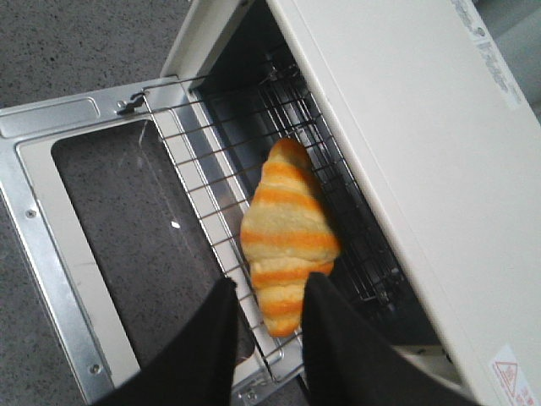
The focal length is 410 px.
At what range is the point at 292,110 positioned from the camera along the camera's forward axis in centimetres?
42.1

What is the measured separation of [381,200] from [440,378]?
0.12 metres

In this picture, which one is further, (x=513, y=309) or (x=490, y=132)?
(x=490, y=132)

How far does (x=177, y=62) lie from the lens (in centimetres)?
36.9

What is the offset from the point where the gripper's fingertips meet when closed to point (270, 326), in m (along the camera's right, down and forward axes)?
(-0.003, 0.065, 0.186)

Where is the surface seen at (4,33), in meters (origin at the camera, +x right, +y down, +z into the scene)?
(-0.229, -0.137, 0.355)

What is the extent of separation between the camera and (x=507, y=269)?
10.77 inches

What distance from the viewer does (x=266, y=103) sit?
41.6 centimetres

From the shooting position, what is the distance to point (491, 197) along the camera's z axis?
0.29 m

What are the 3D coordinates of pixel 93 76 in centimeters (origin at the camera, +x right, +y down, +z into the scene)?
(-16.5, -10.8, 38.2)

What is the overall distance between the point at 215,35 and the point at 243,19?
2.9 cm

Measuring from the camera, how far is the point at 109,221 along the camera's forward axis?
0.35 metres

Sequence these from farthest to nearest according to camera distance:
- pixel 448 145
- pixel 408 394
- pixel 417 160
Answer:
1. pixel 448 145
2. pixel 417 160
3. pixel 408 394

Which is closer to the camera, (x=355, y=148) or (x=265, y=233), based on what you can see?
(x=355, y=148)

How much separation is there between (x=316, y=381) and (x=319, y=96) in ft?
0.57

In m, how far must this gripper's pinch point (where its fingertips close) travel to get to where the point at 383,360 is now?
0.05

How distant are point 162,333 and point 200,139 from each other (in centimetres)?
16.7

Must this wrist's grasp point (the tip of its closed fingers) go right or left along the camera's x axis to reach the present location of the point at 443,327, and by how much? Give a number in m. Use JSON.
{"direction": "right", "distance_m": 0.093}

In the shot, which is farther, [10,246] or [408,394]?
[10,246]

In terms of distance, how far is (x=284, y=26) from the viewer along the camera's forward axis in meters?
0.24

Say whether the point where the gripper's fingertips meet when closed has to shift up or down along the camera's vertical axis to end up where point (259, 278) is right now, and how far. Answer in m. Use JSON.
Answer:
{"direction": "down", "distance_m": 0.029}

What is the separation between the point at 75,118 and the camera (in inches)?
12.90

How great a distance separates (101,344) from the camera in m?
0.29

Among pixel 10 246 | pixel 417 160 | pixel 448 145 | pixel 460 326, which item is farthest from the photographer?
pixel 10 246

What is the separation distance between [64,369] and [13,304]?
0.195 ft

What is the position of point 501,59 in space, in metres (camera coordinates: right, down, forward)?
(0.197, -0.116, 0.361)

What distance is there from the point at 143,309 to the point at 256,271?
0.11 meters
